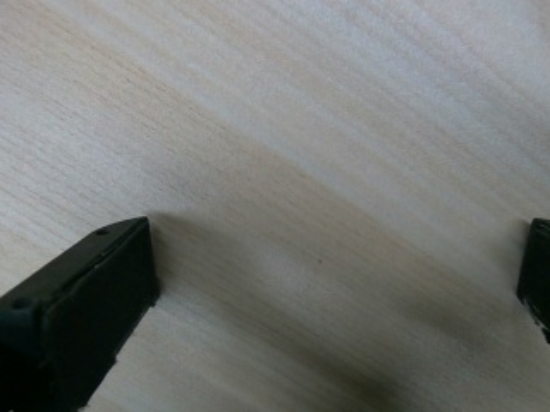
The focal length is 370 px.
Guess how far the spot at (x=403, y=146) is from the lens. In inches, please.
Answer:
I'd estimate 3.5in.
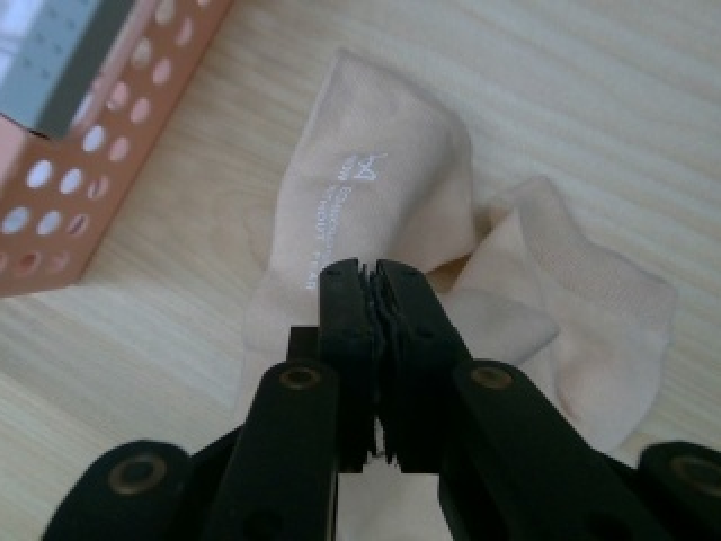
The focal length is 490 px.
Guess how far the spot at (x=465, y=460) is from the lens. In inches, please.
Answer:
I'd estimate 2.7in.
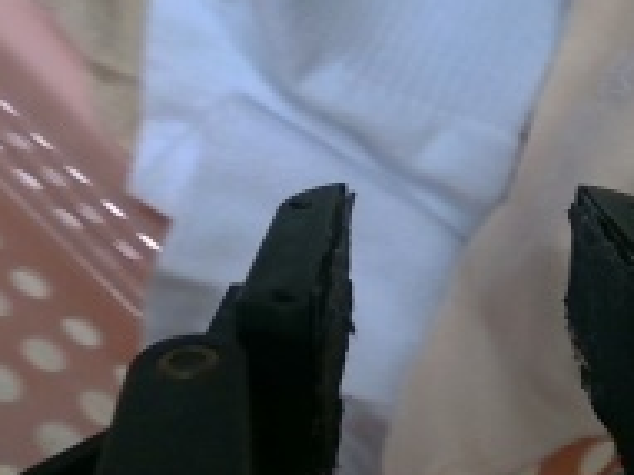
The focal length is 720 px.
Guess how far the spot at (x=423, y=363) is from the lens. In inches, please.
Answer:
I'd estimate 6.1in.
